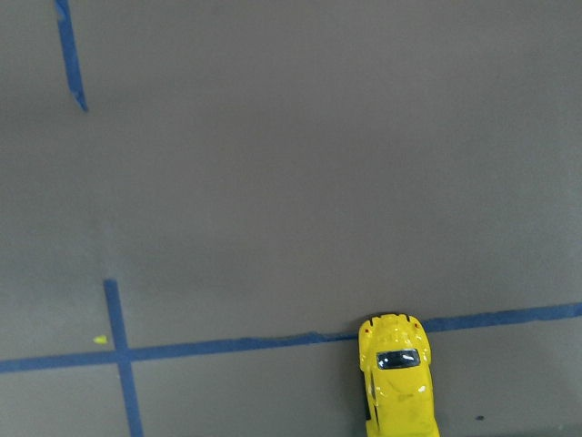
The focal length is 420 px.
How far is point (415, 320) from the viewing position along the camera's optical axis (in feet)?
0.935

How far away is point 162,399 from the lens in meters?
0.310

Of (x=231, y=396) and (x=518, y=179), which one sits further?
(x=231, y=396)

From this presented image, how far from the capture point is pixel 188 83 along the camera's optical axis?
11.29 inches

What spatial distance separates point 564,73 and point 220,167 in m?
0.235

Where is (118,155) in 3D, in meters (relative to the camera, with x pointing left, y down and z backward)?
(0.121, -0.043, -0.294)

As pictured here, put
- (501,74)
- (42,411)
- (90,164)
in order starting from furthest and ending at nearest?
1. (42,411)
2. (90,164)
3. (501,74)

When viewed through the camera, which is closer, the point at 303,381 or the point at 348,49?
the point at 348,49

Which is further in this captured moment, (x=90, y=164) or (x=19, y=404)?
(x=19, y=404)

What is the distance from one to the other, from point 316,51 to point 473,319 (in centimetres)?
21.2

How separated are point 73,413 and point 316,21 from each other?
0.333m

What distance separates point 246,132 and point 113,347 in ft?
0.606

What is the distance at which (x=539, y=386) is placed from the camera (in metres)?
0.293

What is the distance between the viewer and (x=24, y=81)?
293 millimetres

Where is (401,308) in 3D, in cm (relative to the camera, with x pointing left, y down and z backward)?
(-7.6, 6.4, -29.4)

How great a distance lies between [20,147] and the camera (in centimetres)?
29.8

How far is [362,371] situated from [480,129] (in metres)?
0.185

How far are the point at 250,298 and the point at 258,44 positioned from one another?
0.174 meters

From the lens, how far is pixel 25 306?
30.9 cm

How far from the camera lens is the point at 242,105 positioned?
0.286m

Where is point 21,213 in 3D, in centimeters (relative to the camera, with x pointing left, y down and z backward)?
(19.5, -0.3, -30.2)

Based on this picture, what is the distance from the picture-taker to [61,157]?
0.974 ft

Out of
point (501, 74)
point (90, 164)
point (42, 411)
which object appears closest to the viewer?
point (501, 74)
